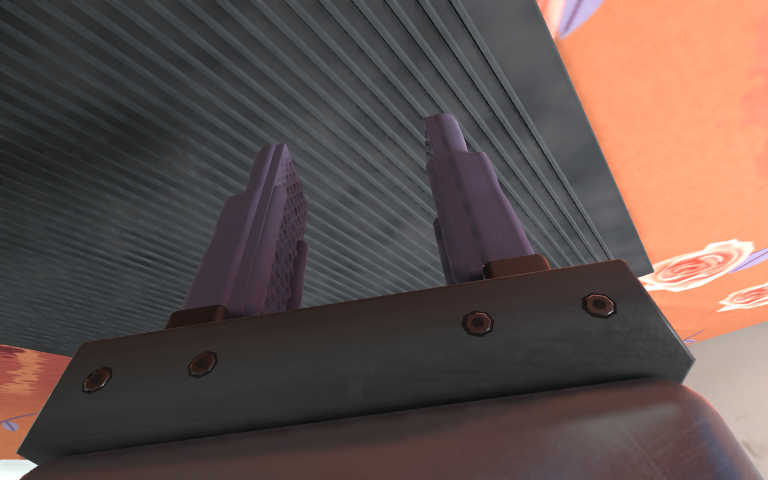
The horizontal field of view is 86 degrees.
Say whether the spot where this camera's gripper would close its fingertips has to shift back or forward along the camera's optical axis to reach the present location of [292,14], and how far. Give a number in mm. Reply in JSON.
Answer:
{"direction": "forward", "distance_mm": 31}

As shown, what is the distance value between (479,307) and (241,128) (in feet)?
0.667

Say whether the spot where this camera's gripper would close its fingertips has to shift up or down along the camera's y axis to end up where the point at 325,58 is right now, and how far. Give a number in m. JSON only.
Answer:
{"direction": "up", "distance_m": 0.060}

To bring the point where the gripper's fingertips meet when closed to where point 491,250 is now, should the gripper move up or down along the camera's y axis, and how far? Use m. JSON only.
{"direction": "down", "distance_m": 0.030}

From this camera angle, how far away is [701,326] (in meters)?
0.600

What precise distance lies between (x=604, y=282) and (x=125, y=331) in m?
0.478

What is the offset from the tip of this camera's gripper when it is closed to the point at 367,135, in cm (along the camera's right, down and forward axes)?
(-0.1, -3.3, 8.9)

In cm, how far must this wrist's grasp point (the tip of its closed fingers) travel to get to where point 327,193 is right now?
13.3

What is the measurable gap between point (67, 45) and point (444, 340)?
0.216m

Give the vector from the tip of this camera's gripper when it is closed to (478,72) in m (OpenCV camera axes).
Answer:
(0.057, -0.059, 0.063)

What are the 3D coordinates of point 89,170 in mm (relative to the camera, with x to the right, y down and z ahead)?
(-174, -41, 244)

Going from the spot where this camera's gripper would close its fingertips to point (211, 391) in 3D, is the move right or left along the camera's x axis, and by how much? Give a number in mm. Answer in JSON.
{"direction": "left", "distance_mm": 17}

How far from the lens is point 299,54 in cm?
19.7

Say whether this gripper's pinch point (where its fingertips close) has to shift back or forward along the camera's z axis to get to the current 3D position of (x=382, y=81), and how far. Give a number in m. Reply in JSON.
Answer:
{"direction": "forward", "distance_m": 0.063}

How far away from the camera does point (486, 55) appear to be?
0.205m

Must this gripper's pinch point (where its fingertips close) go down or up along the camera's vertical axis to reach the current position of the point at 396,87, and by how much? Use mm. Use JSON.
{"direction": "up", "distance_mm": 52}

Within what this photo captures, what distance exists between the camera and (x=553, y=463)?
4.6cm

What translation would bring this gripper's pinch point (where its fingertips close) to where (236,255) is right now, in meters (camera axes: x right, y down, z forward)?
(-0.027, 0.031, -0.051)

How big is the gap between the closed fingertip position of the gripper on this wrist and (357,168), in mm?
112

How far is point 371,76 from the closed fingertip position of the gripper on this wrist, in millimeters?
81
